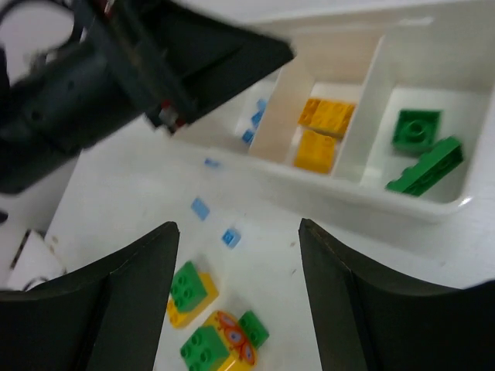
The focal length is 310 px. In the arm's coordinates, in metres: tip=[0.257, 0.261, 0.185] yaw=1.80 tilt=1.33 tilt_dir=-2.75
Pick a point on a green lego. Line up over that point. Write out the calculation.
Green lego: at (203, 352)
Going straight down, the gripper lands at: (344, 267)
Offset right in the picture: about -0.106 m
Offset up in the picture: about -0.067 m
Picture right, in the arm's axes = (cos(yaw), sin(yaw)) = (cos(1.80), sin(1.80)) = (-0.227, 0.974)
Picture up, in the arm's axes = (-sin(yaw), cos(yaw)) = (-0.974, -0.227)
Move = offset right * picture right + offset up * picture up = -0.106 * (-0.227, 0.974) + (-0.067) * (-0.974, -0.227) = (0.089, -0.088) m
Target = tip + move = (0.257, 0.261) + (0.089, -0.088) = (0.346, 0.173) m
Distance to move = sqrt(0.089^2 + (-0.088)^2) = 0.125 m
Lined up before the move (within 0.02 m)? 0.125 >= 0.02, so no
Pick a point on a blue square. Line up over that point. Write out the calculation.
Blue square: at (198, 206)
Going straight down, the gripper lands at: (344, 267)
Offset right in the picture: about -0.179 m
Offset up in the picture: about 0.093 m
Picture right, in the arm's axes = (cos(yaw), sin(yaw)) = (cos(1.80), sin(1.80)) = (-0.227, 0.974)
Picture up, in the arm's axes = (-sin(yaw), cos(yaw)) = (-0.974, -0.227)
Move = offset right * picture right + offset up * picture up = -0.179 * (-0.227, 0.974) + 0.093 * (-0.974, -0.227) = (-0.050, -0.195) m
Target = tip + move = (0.257, 0.261) + (-0.050, -0.195) = (0.207, 0.066) m
Distance to move = sqrt((-0.050)^2 + (-0.195)^2) = 0.201 m
Lined up before the move (within 0.02 m)? 0.201 >= 0.02, so no
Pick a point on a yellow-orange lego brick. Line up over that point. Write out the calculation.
Yellow-orange lego brick: at (179, 320)
Going straight down, the gripper lands at: (344, 267)
Offset right in the picture: about -0.186 m
Offset up in the picture: about -0.043 m
Picture right, in the arm's axes = (cos(yaw), sin(yaw)) = (cos(1.80), sin(1.80)) = (-0.227, 0.974)
Picture up, in the arm's axes = (-sin(yaw), cos(yaw)) = (-0.974, -0.227)
Move = offset right * picture right + offset up * picture up = -0.186 * (-0.227, 0.974) + (-0.043) * (-0.974, -0.227) = (0.084, -0.171) m
Target = tip + move = (0.257, 0.261) + (0.084, -0.171) = (0.341, 0.090) m
Distance to move = sqrt(0.084^2 + (-0.171)^2) = 0.191 m
Lined up before the move (within 0.02 m)? 0.191 >= 0.02, so no
